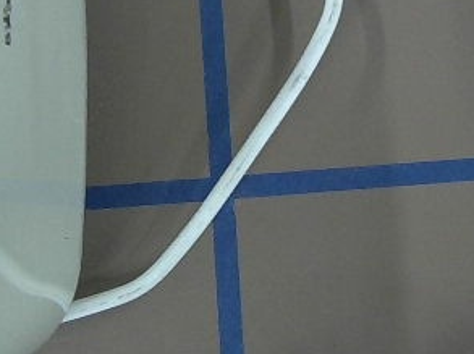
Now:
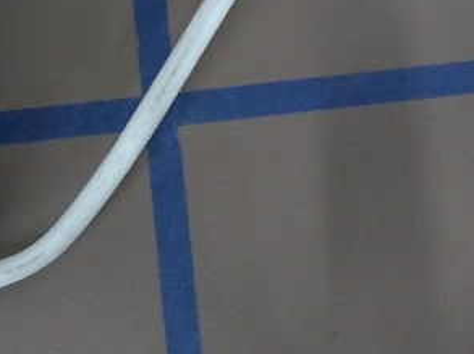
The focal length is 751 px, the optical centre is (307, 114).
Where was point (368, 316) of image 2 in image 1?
[358, 333]
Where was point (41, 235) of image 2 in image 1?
[142, 272]
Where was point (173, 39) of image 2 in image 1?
[236, 141]
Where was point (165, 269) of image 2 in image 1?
[222, 297]
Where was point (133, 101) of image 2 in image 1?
[204, 181]
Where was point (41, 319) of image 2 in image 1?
[135, 329]
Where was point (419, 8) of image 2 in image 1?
[401, 124]
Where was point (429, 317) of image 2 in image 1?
[399, 336]
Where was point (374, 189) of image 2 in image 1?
[365, 247]
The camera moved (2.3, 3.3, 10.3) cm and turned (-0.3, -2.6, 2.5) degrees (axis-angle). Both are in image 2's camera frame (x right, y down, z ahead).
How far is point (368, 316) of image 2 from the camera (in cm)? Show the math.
Match in image 1: (358, 333)
Lens distortion: small
With the camera's turn undone = (358, 333) rotated by (0.3, 2.6, -2.5) degrees = (402, 327)
Parallax in x = 402 - 368 = 34 px
Pixels from centre = 402 - 307 = 95 px
Depth = (focal length · move right - pixels from centre · move ahead) / parallax = (751 · 2.3 - 95 · 10.3) / 34 = (1727.3 - 978.5) / 34 = 748.8 / 34 = 22.0 cm
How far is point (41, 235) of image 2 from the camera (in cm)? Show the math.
Match in image 1: (142, 272)
Lens distortion: small
With the camera's turn undone = (142, 272) rotated by (0.3, 2.6, -2.5) degrees = (184, 273)
Parallax in x = 184 - 41 = 143 px
Pixels from centre = 184 - 307 = -123 px
Depth = (focal length · move right - pixels from centre · move ahead) / parallax = (751 · 2.3 - (-123) · 10.3) / 143 = (1727.3 - (-1266.9)) / 143 = 2994.2 / 143 = 20.9 cm
